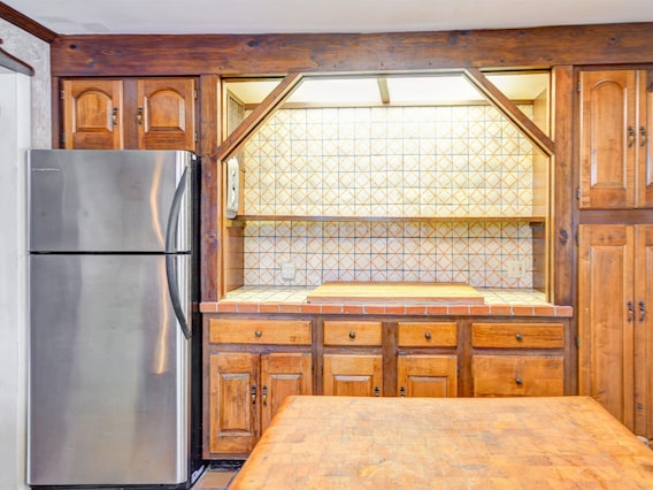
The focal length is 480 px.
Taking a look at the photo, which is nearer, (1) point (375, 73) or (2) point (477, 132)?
(1) point (375, 73)

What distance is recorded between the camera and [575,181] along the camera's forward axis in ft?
8.19

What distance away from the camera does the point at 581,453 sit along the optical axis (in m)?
1.16

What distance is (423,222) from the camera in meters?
3.15

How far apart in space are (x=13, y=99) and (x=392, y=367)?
7.87 ft

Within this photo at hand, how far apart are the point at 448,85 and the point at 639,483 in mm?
2379

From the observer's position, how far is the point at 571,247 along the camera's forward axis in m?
2.49

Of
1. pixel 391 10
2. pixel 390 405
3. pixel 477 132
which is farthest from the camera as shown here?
pixel 477 132

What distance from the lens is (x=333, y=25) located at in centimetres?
250

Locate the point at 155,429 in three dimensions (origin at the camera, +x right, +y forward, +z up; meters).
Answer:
(-0.85, 2.39, -0.92)

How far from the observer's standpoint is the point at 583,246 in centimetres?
248

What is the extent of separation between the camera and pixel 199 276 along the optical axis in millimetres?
2688

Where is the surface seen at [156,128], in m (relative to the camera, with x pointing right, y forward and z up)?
(-0.95, 2.70, 0.65)

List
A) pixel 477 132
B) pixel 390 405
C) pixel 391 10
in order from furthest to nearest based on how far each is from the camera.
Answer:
pixel 477 132 > pixel 391 10 > pixel 390 405

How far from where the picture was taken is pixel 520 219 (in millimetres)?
2865

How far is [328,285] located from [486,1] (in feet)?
5.84

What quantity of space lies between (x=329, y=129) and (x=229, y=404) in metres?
1.88

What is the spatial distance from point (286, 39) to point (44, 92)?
4.44 ft

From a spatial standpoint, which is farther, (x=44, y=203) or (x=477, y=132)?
(x=477, y=132)

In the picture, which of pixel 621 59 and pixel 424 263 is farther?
pixel 424 263

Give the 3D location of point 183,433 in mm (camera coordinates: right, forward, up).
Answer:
(-719, 2428, -947)

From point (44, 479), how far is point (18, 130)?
176 centimetres

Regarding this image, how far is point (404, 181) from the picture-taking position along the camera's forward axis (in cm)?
326
